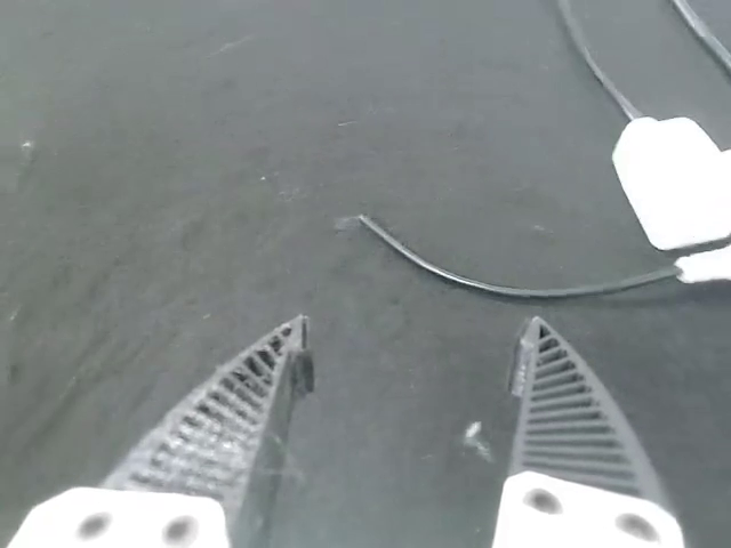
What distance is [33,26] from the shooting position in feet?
1.078

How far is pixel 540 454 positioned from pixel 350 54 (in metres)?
0.242

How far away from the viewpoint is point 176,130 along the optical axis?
0.873 feet

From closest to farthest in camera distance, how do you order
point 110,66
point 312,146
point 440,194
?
point 440,194
point 312,146
point 110,66

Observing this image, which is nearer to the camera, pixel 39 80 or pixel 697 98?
pixel 697 98

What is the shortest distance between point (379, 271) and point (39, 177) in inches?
7.12

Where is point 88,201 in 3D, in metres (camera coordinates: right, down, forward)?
(-0.129, -0.031, 0.249)

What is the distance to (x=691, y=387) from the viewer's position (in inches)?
6.88

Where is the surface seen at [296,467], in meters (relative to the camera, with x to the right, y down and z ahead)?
(-0.021, 0.069, 0.178)

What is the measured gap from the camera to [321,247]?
221 millimetres

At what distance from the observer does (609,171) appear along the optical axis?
0.222m

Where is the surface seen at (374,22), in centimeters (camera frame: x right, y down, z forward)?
(0.8, -13.6, 28.9)

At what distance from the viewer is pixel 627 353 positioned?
0.183 metres

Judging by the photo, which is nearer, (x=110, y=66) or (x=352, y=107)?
(x=352, y=107)

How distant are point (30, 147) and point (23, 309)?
0.099 m

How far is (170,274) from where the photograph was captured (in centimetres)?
22.3

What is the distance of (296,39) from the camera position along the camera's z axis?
290 mm

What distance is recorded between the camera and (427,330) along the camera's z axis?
0.196 meters

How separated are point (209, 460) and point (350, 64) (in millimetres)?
234

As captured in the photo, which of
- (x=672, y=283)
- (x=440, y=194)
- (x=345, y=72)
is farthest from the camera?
(x=345, y=72)

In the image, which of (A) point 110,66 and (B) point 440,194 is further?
(A) point 110,66

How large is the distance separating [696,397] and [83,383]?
0.221 metres

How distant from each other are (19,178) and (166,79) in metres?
0.091
